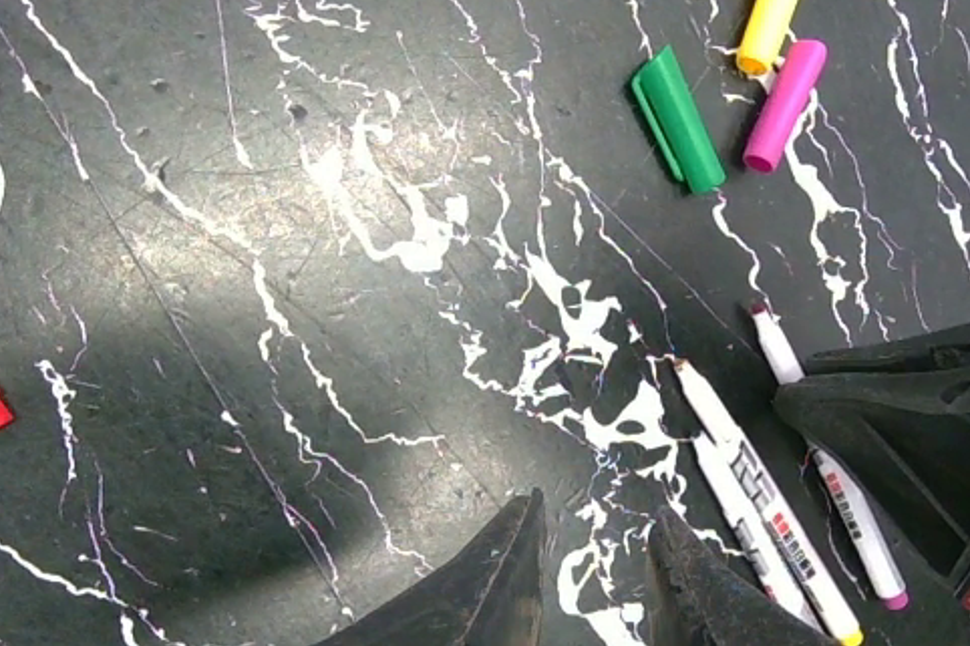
(1) Would the centre of the photo get closer to the purple cap at x=797, y=79 if the purple cap at x=797, y=79 were nudged slightly leftward?
Options: yes | no
Solution: yes
(2) To keep a napkin apart from the purple cap at x=797, y=79, which side of the photo, left or right, should it be placed on?
Options: right | left
Solution: left
